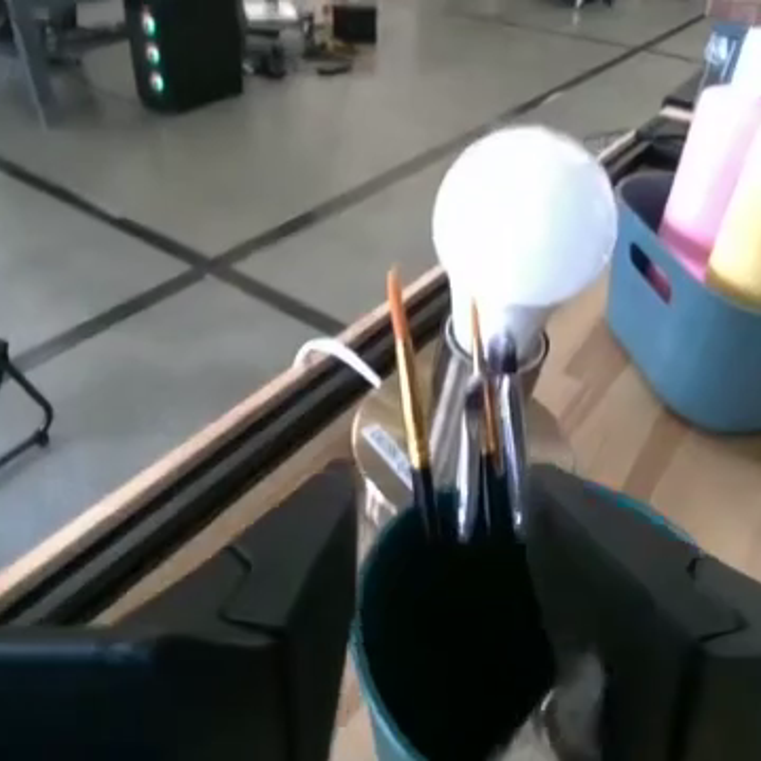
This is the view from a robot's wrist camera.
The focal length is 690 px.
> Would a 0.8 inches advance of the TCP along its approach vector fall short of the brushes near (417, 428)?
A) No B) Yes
B
